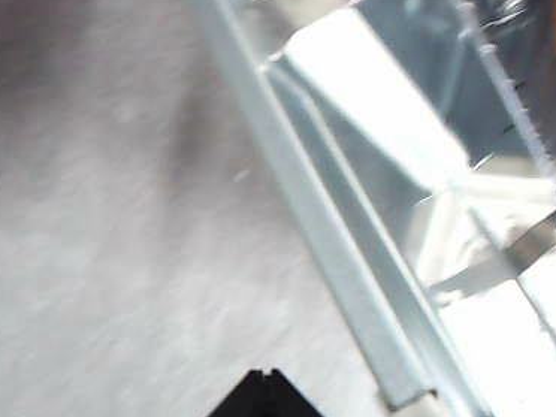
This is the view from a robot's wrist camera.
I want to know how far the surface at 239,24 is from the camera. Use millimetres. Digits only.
165

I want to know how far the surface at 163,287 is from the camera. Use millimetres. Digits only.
246

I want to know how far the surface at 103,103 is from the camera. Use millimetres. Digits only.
215

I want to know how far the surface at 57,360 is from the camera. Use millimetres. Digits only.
207

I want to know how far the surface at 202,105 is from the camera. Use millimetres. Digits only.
255

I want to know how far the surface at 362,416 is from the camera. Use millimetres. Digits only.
410

